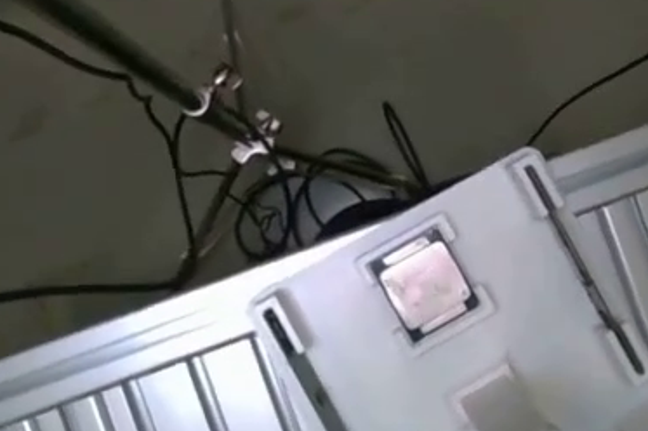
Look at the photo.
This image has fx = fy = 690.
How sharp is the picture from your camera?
The picture is soft and somewhat blurry, with little fine detail.
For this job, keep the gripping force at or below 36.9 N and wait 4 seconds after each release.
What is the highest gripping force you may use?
36.9 N
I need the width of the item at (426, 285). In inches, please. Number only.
1.7
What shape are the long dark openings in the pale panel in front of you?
Long and narrow
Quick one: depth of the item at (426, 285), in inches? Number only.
15.3
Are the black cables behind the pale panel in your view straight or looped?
Several of them are looped and tangled.
